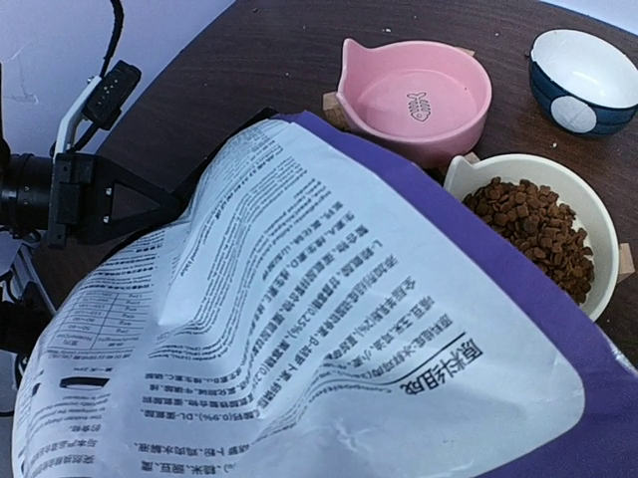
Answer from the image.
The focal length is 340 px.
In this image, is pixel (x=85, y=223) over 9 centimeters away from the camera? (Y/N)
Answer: Y
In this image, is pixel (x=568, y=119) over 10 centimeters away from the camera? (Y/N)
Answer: Y
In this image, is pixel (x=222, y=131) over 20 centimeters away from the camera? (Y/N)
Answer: Y
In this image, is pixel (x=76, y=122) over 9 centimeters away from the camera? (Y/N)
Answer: Y
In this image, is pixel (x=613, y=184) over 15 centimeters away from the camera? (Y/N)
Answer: Y
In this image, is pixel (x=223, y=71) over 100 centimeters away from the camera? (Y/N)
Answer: N
